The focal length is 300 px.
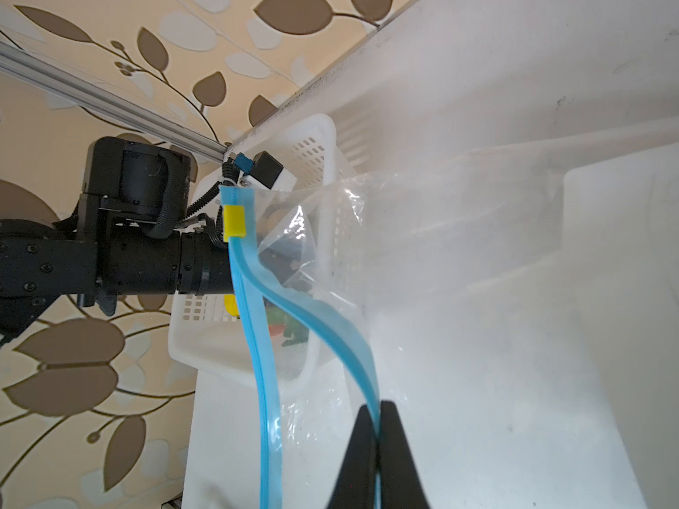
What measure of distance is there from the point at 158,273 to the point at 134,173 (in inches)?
3.08

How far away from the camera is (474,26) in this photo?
0.32 metres

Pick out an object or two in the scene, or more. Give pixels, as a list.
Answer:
- blue zipper [258,359]
- yellow slider [234,221]

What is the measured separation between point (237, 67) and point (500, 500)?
2.249ft

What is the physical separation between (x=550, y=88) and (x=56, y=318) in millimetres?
796

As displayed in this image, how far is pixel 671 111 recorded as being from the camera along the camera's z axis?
0.607 ft

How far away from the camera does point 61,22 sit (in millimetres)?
525

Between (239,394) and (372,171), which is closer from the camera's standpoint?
(372,171)

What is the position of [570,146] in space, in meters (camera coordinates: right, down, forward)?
(0.196, -0.086, 0.229)

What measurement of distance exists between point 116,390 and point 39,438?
0.10 metres

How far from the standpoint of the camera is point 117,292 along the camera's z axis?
0.27 metres

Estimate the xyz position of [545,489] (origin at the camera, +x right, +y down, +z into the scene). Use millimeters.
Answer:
(153, 163, 207)

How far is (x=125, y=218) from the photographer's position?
27.0cm

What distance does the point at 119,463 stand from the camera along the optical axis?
2.023ft

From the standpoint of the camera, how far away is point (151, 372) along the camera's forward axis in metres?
0.67

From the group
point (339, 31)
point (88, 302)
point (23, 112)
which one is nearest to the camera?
point (88, 302)

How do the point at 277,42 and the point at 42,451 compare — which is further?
the point at 42,451

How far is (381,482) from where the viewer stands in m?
0.07
